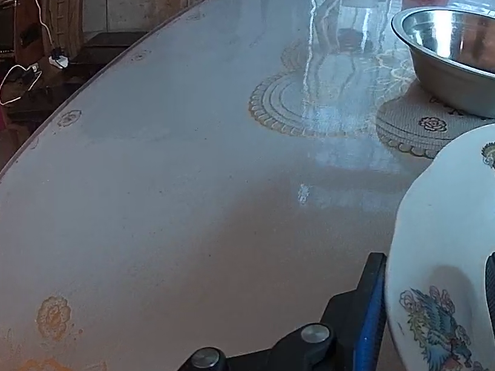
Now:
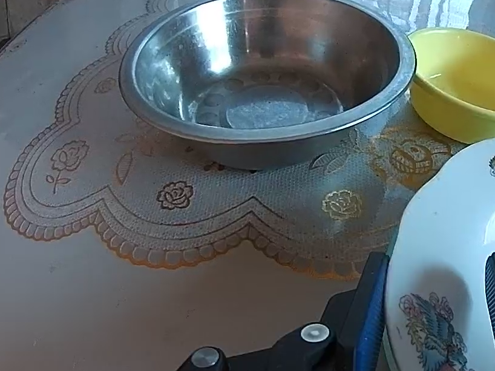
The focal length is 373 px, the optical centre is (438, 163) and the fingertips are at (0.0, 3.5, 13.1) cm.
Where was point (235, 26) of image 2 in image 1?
[452, 35]
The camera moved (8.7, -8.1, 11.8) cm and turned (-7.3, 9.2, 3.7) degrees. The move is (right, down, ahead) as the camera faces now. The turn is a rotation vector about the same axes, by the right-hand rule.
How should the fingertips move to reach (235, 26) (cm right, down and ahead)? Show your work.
In image 1: (452, 35)
Lens distortion: too large to triangulate
Estimated depth ~ 22.3 cm
Right of the camera ~ -14.4 cm
Down from the camera ~ -9.8 cm
From the fingertips = (right, down, depth) - fingertips = (-14.4, -9.8, 22.3) - (0.0, 3.5, 13.1) = (-14.4, -13.3, 9.2) cm
Between the fingers? no
